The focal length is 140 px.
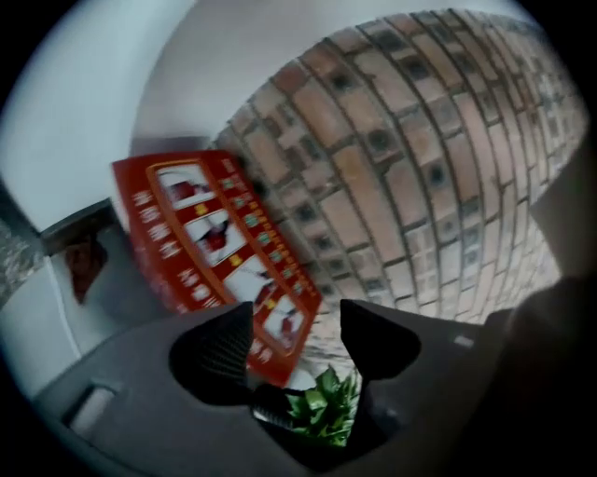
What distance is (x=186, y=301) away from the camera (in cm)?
10.9

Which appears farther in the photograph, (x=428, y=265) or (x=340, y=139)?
(x=428, y=265)

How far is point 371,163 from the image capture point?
7.46 inches

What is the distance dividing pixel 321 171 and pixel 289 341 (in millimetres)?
274

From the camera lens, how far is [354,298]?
333mm

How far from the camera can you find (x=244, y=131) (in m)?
0.222

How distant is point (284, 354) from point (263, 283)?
10.9cm

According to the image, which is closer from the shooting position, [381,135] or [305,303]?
[381,135]

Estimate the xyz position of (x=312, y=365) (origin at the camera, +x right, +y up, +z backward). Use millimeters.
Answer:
(93, -928, -784)

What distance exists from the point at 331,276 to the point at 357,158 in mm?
250

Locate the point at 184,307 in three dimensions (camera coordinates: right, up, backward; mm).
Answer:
(-113, -72, -107)

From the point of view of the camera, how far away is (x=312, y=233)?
0.281m

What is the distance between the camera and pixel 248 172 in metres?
0.261

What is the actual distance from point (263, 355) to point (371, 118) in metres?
0.360

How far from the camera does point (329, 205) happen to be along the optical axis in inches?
9.59

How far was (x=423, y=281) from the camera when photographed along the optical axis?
0.249 m

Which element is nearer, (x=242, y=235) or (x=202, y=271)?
(x=202, y=271)
